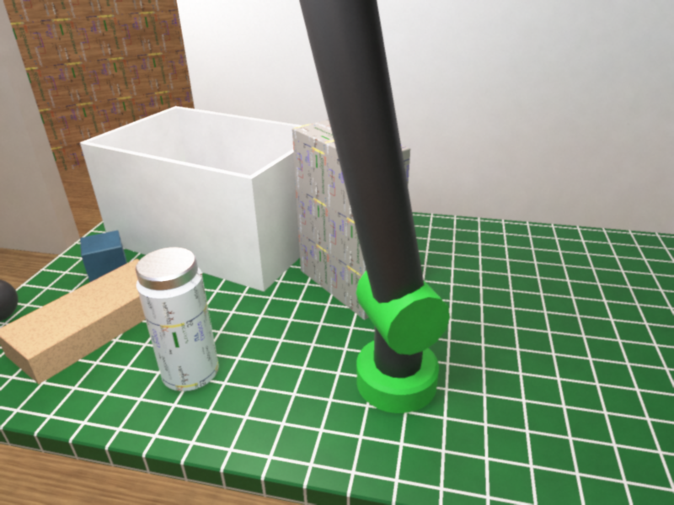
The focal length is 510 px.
Q1. How much extra distance from the camera does the spot at (123, 219) have compared with the jar at (178, 317) in inches? Answer in JSON.
A1. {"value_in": 11.1}

Q2. What's the range from the camera to the box at (74, 324) in inches? Answer in JSON.
A2. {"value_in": 23.6}

Q3. How far into the scene is the block at (102, 253), counting from the camera in inches? Answer in JSON.
A3. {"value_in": 28.2}

Q4. How much distance separates the camera from the spot at (419, 289) in inches? Answer in JSON.
A4. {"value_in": 18.6}

Q5. Give me the depth of the spot at (177, 343). In inches, please. Answer in JSON.
A5. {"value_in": 20.4}

Q6. Is it the case that the spot at (342, 20) lies farther from the camera than the spot at (239, 151)? Answer in JSON.
A6. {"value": false}

